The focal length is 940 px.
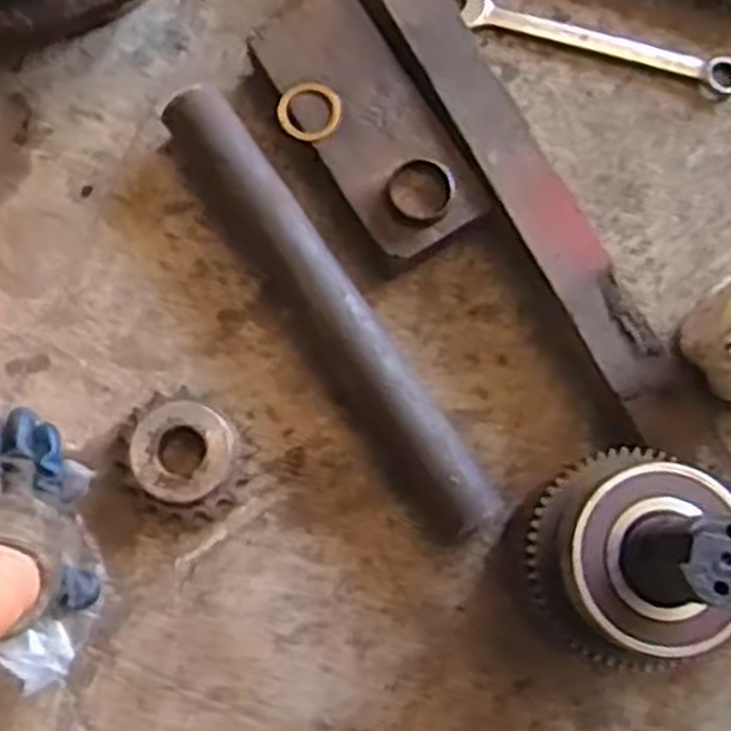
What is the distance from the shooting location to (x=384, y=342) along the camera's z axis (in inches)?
26.52

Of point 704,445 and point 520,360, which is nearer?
point 704,445

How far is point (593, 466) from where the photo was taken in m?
0.59

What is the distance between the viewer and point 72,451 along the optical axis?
0.70 metres

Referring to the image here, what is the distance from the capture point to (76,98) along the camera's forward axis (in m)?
0.75

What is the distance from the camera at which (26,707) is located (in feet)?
2.17

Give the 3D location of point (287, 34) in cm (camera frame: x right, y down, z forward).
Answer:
(-6.2, -26.4, 73.7)

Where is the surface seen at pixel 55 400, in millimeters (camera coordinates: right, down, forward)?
(-237, 27, 717)

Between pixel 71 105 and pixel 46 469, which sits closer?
pixel 46 469

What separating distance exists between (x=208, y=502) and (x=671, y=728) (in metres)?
0.36

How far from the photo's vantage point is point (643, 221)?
2.444ft

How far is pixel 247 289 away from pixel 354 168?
12.6 centimetres

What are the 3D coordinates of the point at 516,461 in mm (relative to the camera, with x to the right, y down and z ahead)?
(113, 72, 708)

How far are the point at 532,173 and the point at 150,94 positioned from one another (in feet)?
1.04

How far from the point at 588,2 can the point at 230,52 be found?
309 mm

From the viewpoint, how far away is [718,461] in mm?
656

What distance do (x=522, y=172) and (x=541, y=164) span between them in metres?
0.02

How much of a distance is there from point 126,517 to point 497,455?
27.8 cm

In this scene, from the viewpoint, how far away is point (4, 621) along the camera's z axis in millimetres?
533

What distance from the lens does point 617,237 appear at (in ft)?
2.43
